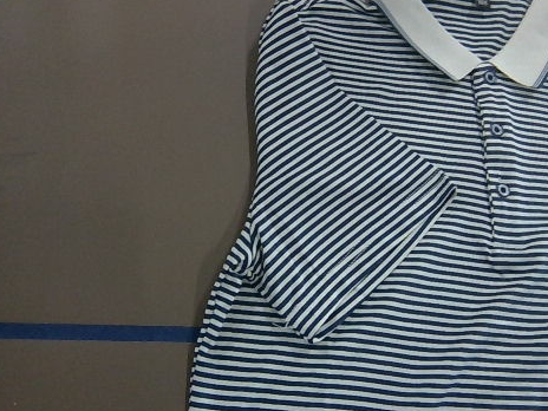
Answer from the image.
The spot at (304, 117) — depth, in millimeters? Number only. 415
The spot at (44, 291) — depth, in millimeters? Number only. 352
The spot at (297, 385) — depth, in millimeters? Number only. 352
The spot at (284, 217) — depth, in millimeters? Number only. 385
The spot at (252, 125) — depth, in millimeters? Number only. 414
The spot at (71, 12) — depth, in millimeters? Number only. 423
